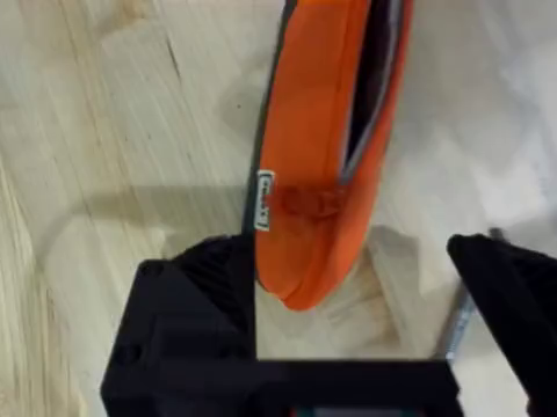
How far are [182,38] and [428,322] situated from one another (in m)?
0.27

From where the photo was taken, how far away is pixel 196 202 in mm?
303

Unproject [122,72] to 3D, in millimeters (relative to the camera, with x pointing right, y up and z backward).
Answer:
(-112, 98, -299)

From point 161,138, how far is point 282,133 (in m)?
0.10

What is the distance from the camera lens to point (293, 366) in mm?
98

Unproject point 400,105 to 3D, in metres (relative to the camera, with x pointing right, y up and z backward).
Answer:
(0.090, 0.075, -0.317)

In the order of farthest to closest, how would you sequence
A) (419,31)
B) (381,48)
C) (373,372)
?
1. (419,31)
2. (381,48)
3. (373,372)

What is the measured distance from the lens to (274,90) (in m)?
0.26

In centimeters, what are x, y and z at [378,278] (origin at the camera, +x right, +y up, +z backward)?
(7.3, -5.2, -31.4)

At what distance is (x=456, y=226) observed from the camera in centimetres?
32.0

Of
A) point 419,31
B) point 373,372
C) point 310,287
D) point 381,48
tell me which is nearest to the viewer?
point 373,372

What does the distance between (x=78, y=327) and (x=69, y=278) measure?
3.5 cm

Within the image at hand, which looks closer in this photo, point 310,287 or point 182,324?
point 182,324

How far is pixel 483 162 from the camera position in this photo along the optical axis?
0.32 m

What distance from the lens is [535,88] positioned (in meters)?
0.33

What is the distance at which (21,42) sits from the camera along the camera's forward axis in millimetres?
293

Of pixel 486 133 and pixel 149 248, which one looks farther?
pixel 486 133

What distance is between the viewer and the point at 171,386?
9.7cm

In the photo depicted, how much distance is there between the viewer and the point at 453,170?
32.0 centimetres

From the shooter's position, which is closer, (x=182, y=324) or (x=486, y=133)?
(x=182, y=324)

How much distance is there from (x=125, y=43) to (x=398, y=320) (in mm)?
282

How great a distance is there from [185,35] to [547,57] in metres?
0.27

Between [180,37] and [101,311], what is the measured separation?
0.20 metres
